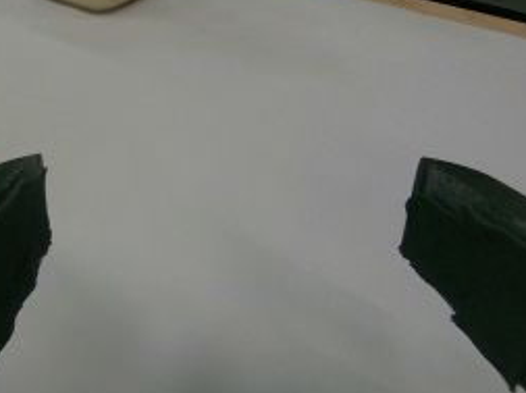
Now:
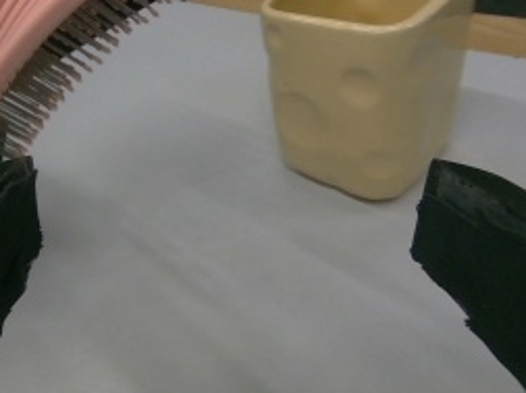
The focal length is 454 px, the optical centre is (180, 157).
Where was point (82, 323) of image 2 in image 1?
out of view
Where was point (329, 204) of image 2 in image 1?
[64, 13]
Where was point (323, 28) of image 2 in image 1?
out of view
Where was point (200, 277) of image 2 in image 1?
out of view
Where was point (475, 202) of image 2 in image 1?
on the gripper
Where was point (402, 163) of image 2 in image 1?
out of view
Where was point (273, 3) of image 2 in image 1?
out of view
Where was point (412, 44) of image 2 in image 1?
out of view
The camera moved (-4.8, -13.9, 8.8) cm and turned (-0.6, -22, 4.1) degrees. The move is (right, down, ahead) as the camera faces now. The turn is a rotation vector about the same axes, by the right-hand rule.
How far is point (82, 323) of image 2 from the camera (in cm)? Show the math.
Same point in image 1: out of view, so can't triangulate
Depth by eye ≈ 24.7 cm
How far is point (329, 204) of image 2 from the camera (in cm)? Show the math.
Same point in image 1: (64, 13)
Lens distortion: small
Corrected for the turn = (64, 13) rotated by (0.6, 22, -4.1) degrees = (231, 14)
Shift in y = 14 − 204 = -190 px
Pixels from centre = 14 − 157 = -143 px
Depth = (focal length × move down − pixels from centre × move ahead) ÷ shift = (454 × (-13.9) − (-143) × 8.8) ÷ (-190) = (-6310.6 − (-1258.4)) ÷ (-190) = -5052.2 ÷ (-190) = 26.6 cm
